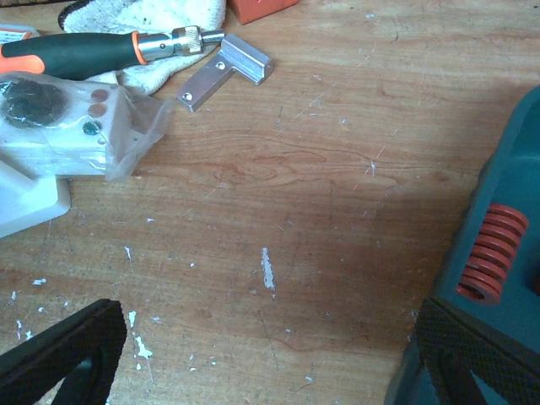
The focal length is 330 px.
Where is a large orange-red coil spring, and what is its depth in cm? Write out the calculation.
Location: (504, 225)
Endpoints: (475, 300), (512, 207)
Span in pixels = √((512 − 475)² + (300 − 207)²) = 100 px
Actual span ≈ 5.5 cm
Distance = focal length × actual span / span in pixels = 330 × 5.5 / 100 = 18.1 cm
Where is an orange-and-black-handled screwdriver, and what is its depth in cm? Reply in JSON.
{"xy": [78, 55], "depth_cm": 25.6}
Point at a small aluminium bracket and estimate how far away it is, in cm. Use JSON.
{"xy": [237, 55], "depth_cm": 26.7}
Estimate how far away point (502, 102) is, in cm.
24.6
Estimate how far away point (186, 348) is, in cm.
19.5
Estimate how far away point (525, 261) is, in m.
0.20
